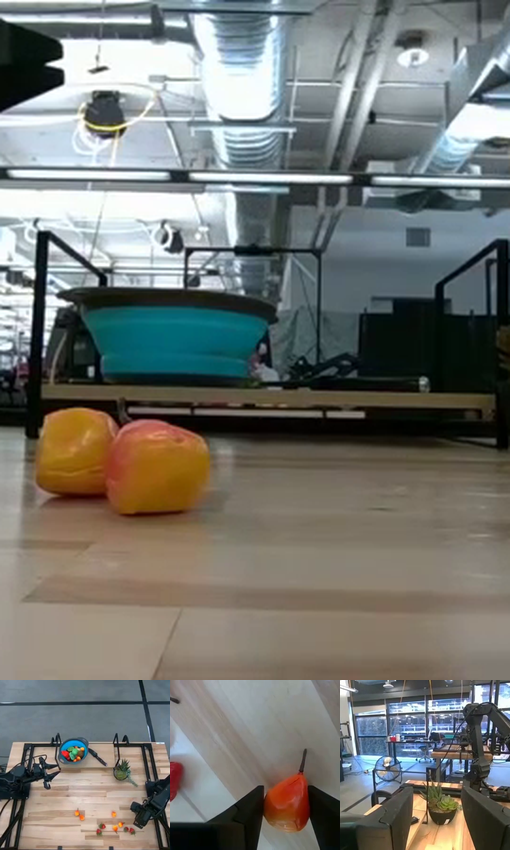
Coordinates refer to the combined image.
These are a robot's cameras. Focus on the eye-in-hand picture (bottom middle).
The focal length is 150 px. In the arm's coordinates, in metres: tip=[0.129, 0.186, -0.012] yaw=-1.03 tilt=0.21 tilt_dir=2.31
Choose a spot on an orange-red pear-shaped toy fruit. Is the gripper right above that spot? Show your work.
Orange-red pear-shaped toy fruit: at (286, 803)
Spot straight below the gripper: (286, 792)
Gap right in the image ≈ 0.003 m
Gap up in the image ≈ 0.004 m
Image right, in the arm's axes = (cos(yaw), sin(yaw)) = (cos(-1.03), sin(-1.03)) = (0.515, -0.857)
Image up, in the arm's axes = (-sin(yaw), cos(yaw)) = (0.857, 0.515)
Move = gap right * image right + gap up * image up = 0.003 * (0.515, -0.857) + 0.004 * (0.857, 0.515) = (0.005, -0.001) m
Goal = tip + move = (0.129, 0.186) + (0.005, -0.001) = (0.134, 0.185) m
Distance to move = sqrt(0.005^2 + (-0.001)^2) = 0.005 m
Lined up (within 0.02 m)? 0.005 < 0.02, so yes
